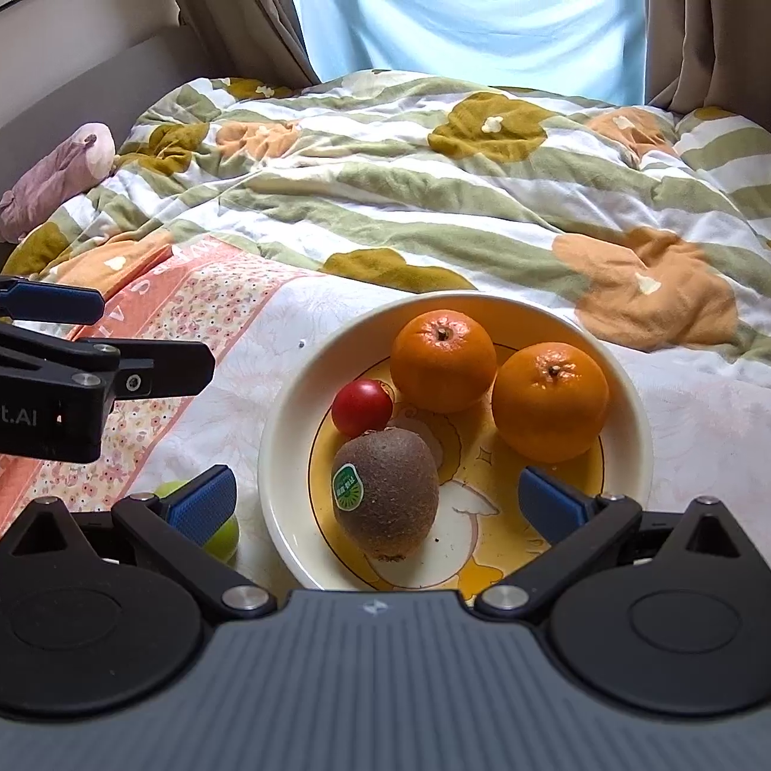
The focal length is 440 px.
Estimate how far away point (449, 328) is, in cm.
23.0
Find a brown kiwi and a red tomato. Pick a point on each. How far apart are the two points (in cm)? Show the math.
Brown kiwi: at (386, 493), depth ≈ 18.6 cm
Red tomato: at (363, 408), depth ≈ 23.6 cm
Difference in the image plane ≈ 3.4 cm
Depth difference = 23.6 − 18.6 = 5.0 cm
Distance = √(difference in the image plane² + depth difference²) = √(3.4² + 5.0²) = 6.0 cm
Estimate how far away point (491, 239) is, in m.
0.59
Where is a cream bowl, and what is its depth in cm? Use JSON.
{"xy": [279, 415], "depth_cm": 23.6}
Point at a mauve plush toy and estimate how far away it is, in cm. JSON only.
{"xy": [51, 178], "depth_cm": 83.9}
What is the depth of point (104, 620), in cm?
4.5
